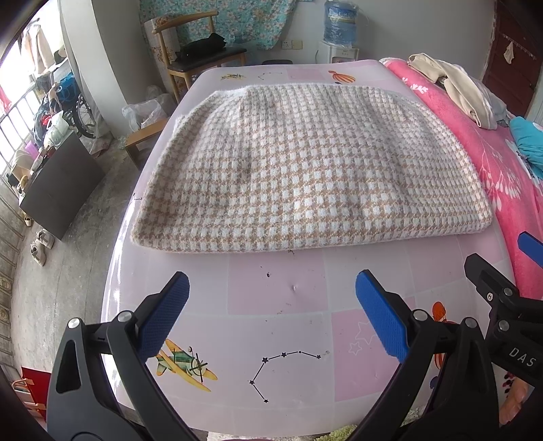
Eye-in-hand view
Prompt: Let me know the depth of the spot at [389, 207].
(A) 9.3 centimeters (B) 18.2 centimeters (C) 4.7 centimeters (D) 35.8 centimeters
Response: B

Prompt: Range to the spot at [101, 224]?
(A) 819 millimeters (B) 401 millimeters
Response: A

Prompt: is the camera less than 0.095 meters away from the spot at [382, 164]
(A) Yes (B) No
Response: B

